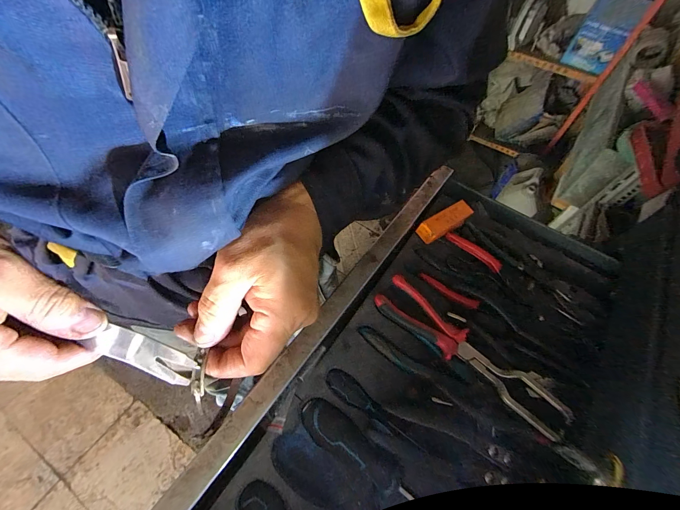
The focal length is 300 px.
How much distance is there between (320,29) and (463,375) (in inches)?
12.69

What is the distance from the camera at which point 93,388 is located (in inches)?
44.68

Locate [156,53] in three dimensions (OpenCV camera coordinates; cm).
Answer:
(-6.8, -7.5, 11.2)

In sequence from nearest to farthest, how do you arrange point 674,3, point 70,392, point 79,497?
point 79,497 < point 70,392 < point 674,3

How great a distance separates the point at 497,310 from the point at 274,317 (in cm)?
28.4

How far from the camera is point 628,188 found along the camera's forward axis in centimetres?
78.1

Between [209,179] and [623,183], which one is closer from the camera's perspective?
[209,179]

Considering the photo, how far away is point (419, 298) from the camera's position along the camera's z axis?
1.133 ft

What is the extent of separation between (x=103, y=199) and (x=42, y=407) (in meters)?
1.463

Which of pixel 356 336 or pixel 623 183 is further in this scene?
pixel 623 183

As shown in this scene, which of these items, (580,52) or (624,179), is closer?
(624,179)

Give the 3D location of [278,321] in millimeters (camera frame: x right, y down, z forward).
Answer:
(-40, 43, 195)

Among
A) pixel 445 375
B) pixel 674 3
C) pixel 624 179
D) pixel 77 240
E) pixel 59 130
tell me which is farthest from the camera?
pixel 674 3

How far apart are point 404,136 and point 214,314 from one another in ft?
0.661

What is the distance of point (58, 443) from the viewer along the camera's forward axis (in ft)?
3.384

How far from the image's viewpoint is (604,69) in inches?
58.01

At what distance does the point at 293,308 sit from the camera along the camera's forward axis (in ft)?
0.652

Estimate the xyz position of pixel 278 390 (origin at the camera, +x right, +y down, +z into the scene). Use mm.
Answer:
(-57, 127, 281)

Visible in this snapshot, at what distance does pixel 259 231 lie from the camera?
20.7 cm

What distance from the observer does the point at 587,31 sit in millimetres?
1450

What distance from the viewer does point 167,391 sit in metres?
1.160

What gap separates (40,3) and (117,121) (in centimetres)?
5.2

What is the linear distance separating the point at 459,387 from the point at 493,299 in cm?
12.3
